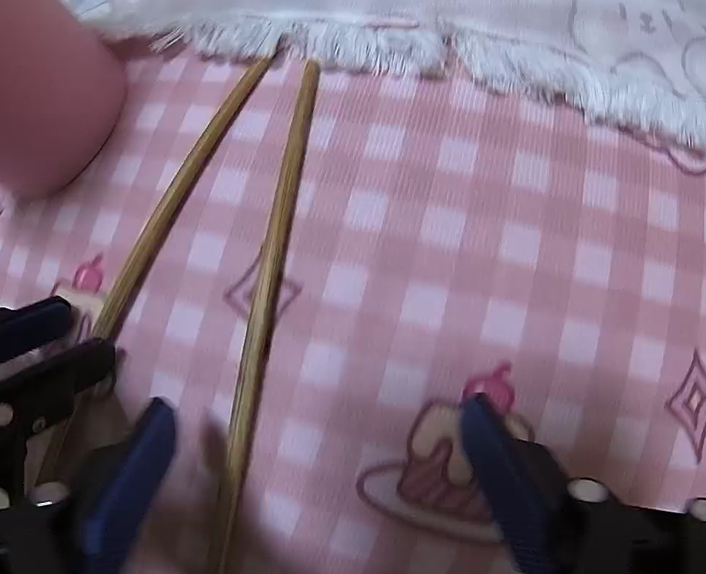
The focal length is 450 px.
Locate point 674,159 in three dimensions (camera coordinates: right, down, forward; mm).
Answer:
(113, -43, 124)

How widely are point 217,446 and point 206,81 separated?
135mm

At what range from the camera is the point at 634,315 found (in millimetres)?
118

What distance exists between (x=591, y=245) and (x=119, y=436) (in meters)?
0.167

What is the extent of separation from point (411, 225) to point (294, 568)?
0.367 ft

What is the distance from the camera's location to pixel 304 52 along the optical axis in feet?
0.493

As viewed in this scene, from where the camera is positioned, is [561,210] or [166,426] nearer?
[166,426]

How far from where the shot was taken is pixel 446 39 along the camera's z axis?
14.0cm

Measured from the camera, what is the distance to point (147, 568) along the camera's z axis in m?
0.125

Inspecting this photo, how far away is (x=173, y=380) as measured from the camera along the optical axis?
137mm

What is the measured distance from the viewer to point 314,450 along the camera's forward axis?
126 millimetres

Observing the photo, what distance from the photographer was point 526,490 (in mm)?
76

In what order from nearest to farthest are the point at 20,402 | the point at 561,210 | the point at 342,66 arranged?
the point at 20,402
the point at 561,210
the point at 342,66

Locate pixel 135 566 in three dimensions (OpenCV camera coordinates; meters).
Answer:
(-0.076, 0.101, 0.126)

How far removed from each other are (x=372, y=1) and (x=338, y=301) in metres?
0.117

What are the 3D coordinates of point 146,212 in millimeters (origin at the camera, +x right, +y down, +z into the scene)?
(-75, -27, 152)

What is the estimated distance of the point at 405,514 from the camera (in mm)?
118

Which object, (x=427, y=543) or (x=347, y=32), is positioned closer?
(x=427, y=543)

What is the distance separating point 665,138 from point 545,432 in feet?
0.351

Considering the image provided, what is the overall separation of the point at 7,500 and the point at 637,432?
0.168 metres

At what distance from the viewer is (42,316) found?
0.437 ft

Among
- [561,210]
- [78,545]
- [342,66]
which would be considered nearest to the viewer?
[78,545]
